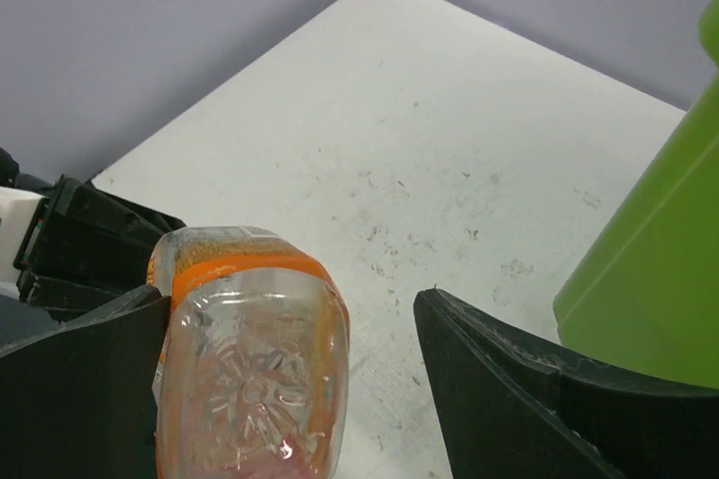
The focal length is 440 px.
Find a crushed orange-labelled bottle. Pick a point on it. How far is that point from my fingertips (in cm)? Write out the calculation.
Where the fingertips would meet: pixel (289, 292), depth ≈ 14.9 cm
Crushed orange-labelled bottle: pixel (253, 366), depth ≈ 14.4 cm
Ahead = object depth - fingertip depth = 14.4 - 14.9 = -0.5 cm
Right of the fingertips ≈ -1.2 cm
Down from the fingertips ≈ 2.4 cm
Total distance = √(ahead² + right² + down²) = √((-0.5)² + (-1.2)² + 2.4²) = 2.7 cm
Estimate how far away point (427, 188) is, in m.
0.62
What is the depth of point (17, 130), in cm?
65.4
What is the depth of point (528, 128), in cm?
63.5
